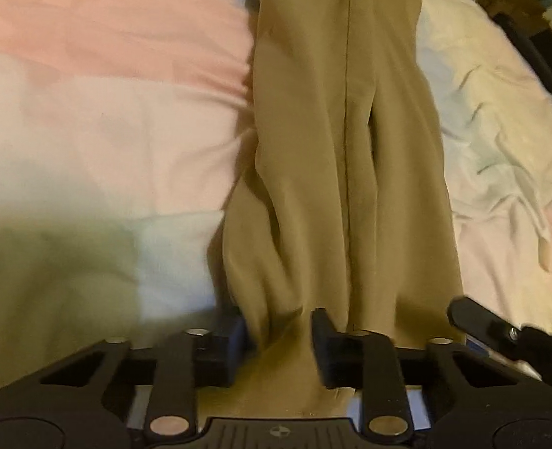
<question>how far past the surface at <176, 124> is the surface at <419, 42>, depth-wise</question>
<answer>22.1 centimeters</answer>
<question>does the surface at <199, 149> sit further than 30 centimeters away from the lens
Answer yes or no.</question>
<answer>no</answer>
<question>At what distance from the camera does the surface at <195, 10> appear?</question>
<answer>22.1 centimeters</answer>
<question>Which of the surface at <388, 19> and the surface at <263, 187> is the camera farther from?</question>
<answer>the surface at <388, 19></answer>
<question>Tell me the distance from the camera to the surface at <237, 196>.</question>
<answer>19.0 centimeters</answer>
